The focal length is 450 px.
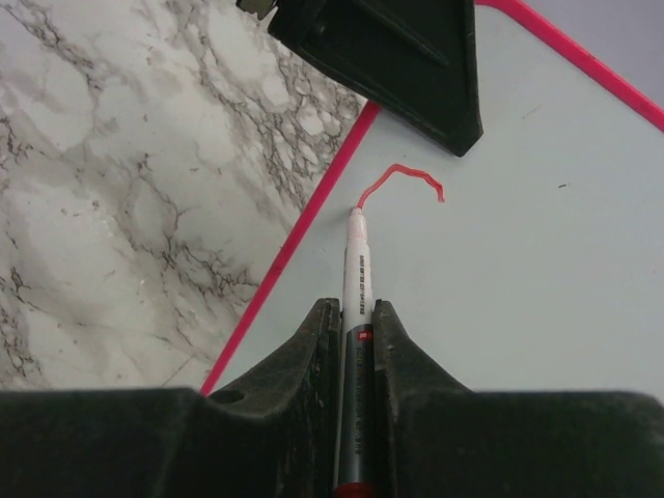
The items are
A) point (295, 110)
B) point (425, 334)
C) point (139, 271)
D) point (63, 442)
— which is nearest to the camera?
point (63, 442)

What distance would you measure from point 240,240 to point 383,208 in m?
0.194

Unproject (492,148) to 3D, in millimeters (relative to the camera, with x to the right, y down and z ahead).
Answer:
(66, -41, 180)

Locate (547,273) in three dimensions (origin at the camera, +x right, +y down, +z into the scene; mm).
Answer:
(105, 12, 209)

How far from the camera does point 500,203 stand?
19.3cm

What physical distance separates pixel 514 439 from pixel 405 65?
14.2 centimetres

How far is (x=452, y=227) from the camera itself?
7.96 inches

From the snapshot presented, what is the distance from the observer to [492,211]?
196 millimetres

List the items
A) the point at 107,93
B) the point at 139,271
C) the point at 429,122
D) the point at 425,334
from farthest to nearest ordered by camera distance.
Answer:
the point at 107,93, the point at 139,271, the point at 425,334, the point at 429,122

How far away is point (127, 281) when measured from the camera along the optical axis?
1.095 feet

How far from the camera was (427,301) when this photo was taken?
22.5 centimetres

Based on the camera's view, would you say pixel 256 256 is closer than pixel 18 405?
No

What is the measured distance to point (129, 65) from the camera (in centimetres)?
38.1

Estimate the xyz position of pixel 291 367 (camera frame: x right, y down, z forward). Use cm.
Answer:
(-0.9, 2.6, 9.8)

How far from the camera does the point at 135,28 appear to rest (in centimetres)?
39.2

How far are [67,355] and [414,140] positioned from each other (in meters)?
0.267

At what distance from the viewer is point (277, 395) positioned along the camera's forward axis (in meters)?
0.084

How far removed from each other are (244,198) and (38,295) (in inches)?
6.15

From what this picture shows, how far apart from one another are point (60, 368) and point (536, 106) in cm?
31.9

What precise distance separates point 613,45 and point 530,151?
0.470m

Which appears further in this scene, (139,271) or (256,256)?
(256,256)

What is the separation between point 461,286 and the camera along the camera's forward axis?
21.9 centimetres
